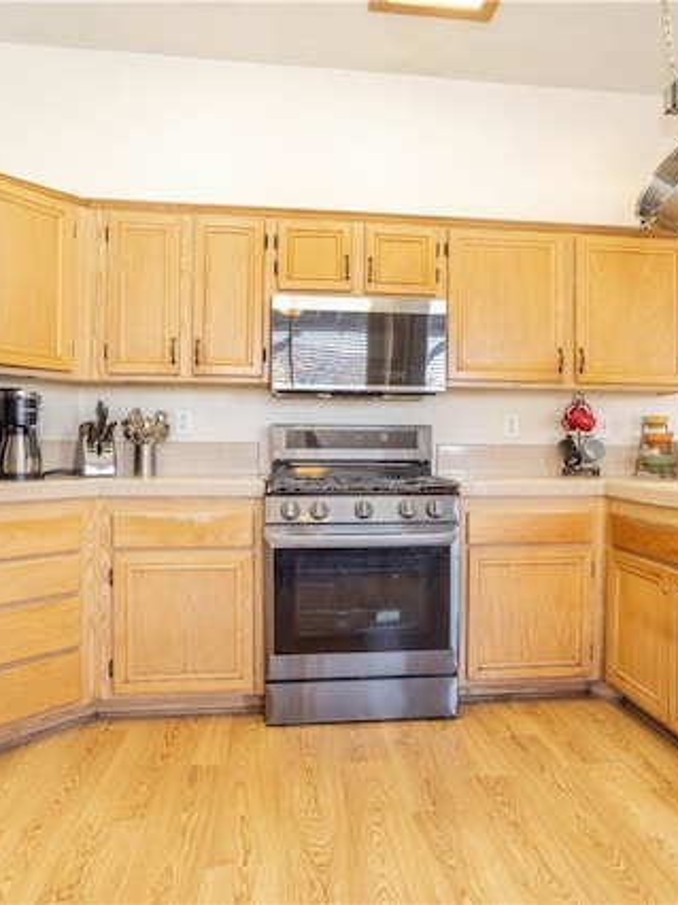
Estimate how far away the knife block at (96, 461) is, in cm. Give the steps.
Edge pixels: (75, 458), (117, 458)
Actual span: about 17.6 cm
Span in the image = 117 - 75 = 42 px
Focal length: about 650 px
Distance = focal length * actual span / span in the image = 650 * 17.6 / 42 = 272.4 cm
